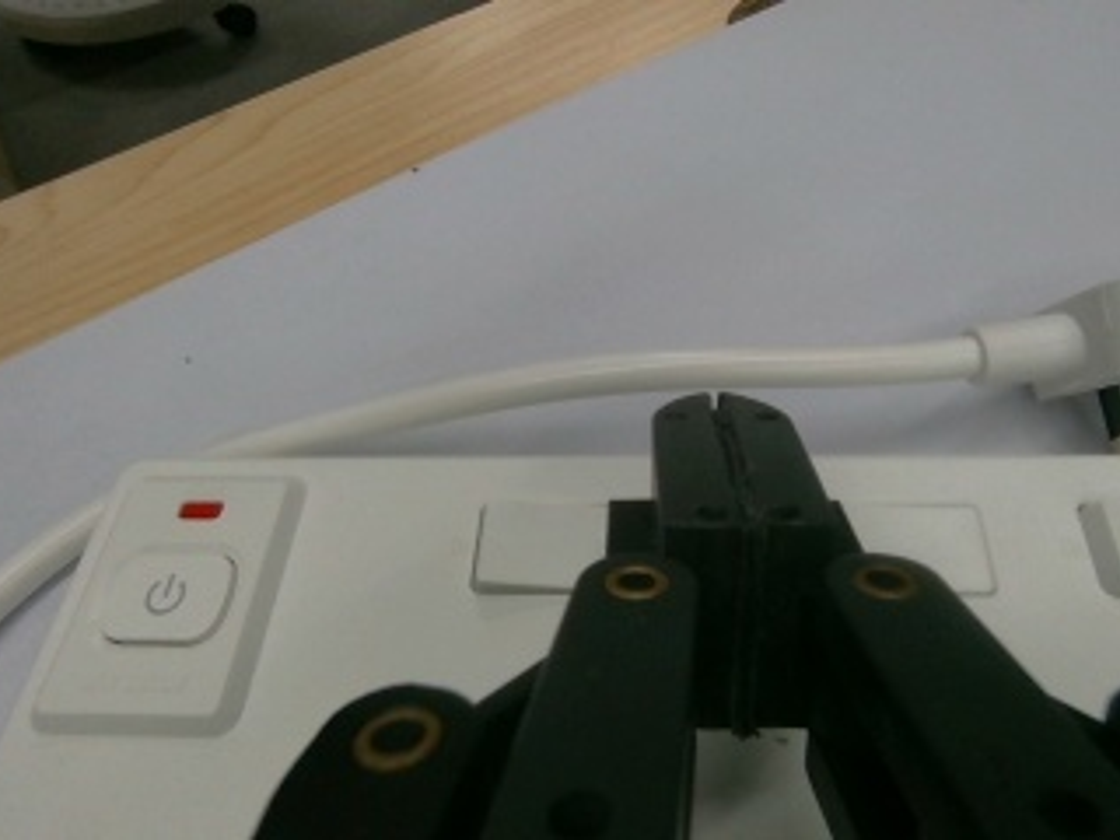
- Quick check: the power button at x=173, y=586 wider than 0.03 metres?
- No.
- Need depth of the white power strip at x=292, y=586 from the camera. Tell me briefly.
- It's roughly 0.111 metres from the lens.
